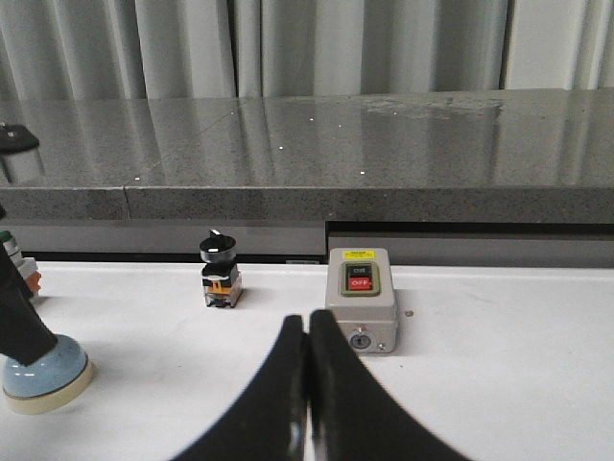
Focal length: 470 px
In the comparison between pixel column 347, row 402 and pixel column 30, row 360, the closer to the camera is pixel column 347, row 402.
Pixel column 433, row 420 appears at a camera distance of 334 mm.
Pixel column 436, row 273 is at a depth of 513 mm.
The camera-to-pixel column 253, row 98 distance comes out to 1054 mm.
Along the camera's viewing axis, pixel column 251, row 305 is 471 mm out.
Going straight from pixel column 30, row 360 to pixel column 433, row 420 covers 281 mm.
